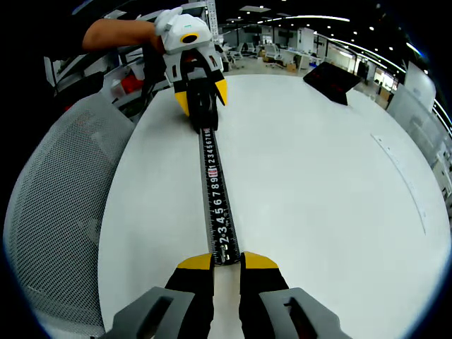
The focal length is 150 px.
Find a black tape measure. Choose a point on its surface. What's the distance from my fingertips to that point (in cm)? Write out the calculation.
Where the fingertips would meet: at (232, 248), depth ≈ 12.5 cm
Black tape measure: at (224, 250), depth ≈ 11.8 cm
Forward = object depth − fingertip depth = 11.8 − 12.5 = -0.7 cm
Right of the fingertips ≈ -0.7 cm
Down from the fingertips ≈ -0.1 cm
Total distance = √(forward² + right² + down²) = √((-0.7)² + (-0.7)² + (-0.1)²) = 1.0 cm
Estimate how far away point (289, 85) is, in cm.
38.7
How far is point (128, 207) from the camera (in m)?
0.17
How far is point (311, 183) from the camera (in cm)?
16.8
